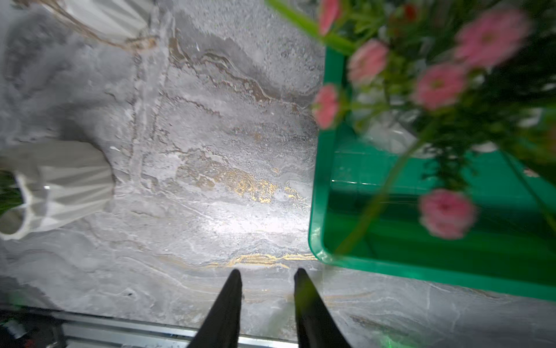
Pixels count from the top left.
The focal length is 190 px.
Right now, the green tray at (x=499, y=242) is 220 mm from the gripper tips.
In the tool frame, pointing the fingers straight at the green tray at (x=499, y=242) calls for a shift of 205 mm to the right and 44 mm down.
